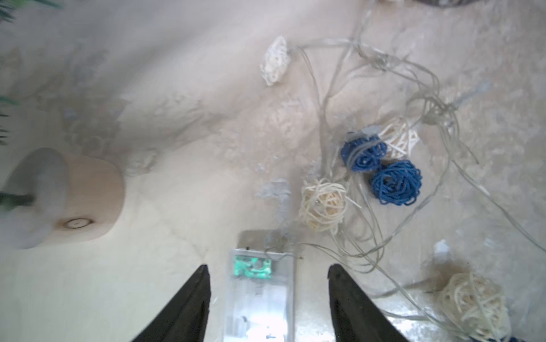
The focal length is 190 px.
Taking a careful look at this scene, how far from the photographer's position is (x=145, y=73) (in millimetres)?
231

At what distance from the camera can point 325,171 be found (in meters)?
0.162

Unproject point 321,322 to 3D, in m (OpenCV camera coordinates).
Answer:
(0.039, 0.108, 0.145)

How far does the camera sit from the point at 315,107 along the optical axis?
0.174m

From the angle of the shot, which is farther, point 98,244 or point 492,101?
point 98,244

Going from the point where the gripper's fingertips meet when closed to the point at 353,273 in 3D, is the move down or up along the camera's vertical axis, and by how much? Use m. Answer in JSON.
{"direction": "down", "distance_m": 0.023}

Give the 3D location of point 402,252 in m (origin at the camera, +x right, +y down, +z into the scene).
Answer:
(0.099, 0.058, 0.142)

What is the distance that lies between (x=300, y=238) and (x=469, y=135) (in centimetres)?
14.8

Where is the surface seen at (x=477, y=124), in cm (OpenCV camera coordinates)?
(15.7, -3.2, 14.5)

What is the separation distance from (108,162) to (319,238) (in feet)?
0.769

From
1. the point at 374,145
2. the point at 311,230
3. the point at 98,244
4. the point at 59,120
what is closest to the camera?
the point at 374,145

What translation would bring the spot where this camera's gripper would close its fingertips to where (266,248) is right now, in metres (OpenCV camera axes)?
(-0.004, 0.011, 0.066)

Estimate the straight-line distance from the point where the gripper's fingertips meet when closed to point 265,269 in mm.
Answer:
67

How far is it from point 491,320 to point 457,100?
139 mm

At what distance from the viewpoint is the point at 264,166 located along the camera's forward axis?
17.4cm

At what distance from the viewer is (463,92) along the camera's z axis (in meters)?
0.150

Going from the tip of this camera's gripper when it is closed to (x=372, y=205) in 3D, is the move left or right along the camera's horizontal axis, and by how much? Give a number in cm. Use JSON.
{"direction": "right", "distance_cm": 8.0}

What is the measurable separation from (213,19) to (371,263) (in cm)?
28.0

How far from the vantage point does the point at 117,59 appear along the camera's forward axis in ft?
0.810

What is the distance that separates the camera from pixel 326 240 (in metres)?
0.152

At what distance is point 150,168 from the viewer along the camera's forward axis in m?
0.203

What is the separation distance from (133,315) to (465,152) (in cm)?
30.9

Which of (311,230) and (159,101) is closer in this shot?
(311,230)

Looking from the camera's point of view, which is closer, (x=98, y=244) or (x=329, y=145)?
(x=329, y=145)

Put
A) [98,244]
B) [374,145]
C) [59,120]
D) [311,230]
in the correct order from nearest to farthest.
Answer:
[374,145], [311,230], [98,244], [59,120]

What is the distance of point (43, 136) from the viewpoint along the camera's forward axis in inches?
9.97

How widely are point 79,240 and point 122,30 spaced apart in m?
0.247
